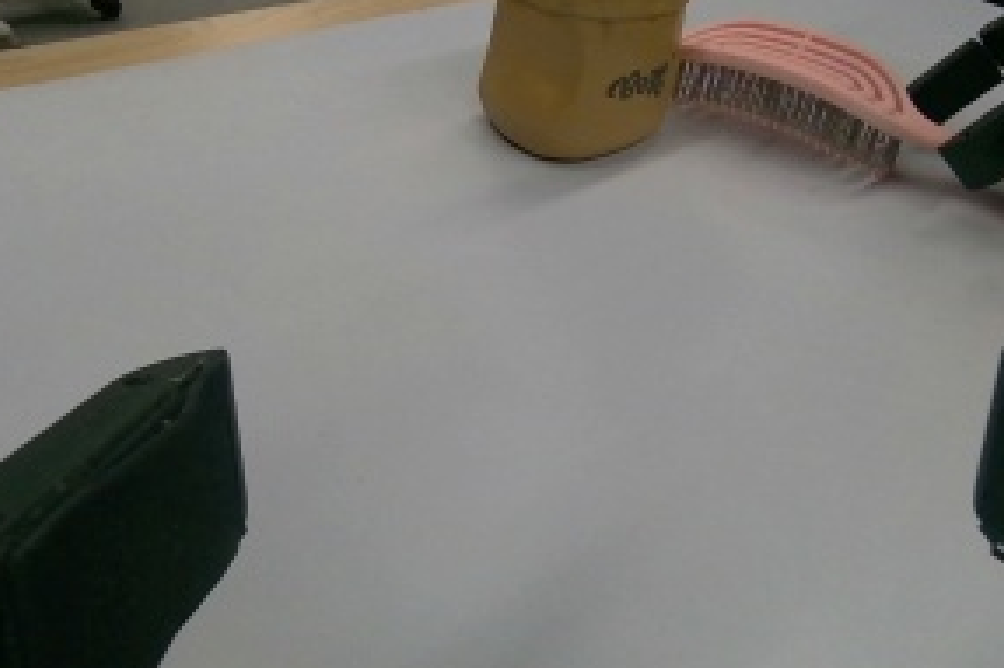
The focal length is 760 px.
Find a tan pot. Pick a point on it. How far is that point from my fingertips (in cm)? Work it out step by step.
Where the fingertips would meet: pixel (593, 379), depth ≈ 11.4 cm
Tan pot: pixel (575, 82), depth ≈ 29.3 cm
Ahead = object depth − fingertip depth = 29.3 − 11.4 = 17.9 cm
Right of the fingertips ≈ 0.8 cm
Down from the fingertips ≈ -10.3 cm
Distance = √(ahead² + right² + down²) = √(17.9² + 0.8² + (-10.3)²) = 20.7 cm
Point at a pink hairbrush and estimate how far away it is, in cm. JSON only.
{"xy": [778, 75], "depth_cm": 32.6}
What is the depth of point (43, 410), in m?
0.198
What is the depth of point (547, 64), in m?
0.294
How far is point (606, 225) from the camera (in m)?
0.288
